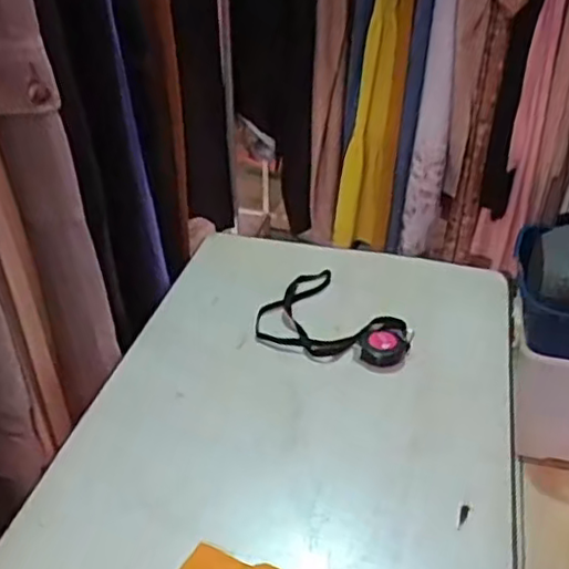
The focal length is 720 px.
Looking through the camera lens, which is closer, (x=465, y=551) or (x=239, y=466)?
(x=465, y=551)

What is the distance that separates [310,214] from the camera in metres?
2.059

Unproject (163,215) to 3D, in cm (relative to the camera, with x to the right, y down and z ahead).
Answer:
(-15.7, -8.9, 95.8)

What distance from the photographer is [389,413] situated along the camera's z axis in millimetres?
774

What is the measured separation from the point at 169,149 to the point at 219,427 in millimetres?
390

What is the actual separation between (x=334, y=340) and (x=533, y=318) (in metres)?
0.754

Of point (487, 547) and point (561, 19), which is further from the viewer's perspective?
point (561, 19)

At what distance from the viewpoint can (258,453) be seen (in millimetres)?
732

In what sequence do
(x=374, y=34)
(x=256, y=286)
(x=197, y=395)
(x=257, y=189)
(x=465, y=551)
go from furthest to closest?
(x=257, y=189)
(x=374, y=34)
(x=256, y=286)
(x=197, y=395)
(x=465, y=551)

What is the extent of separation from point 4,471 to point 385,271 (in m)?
0.540

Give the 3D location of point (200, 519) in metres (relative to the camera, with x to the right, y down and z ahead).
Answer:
(-0.077, 0.218, 0.659)

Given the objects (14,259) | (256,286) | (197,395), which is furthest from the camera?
(256,286)

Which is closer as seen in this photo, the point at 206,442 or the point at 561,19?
the point at 206,442

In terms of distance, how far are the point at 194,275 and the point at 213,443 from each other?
295 mm

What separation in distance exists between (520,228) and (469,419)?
1210 millimetres

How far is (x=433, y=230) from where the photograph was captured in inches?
76.40

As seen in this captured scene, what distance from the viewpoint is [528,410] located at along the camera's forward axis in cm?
159.3

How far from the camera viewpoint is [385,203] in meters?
1.851

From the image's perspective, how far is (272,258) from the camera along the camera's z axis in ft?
3.368

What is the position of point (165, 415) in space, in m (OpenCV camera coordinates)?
(-0.125, 0.139, 0.760)

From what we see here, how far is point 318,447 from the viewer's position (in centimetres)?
73.3

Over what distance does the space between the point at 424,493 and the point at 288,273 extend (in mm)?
399

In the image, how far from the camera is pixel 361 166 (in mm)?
1781
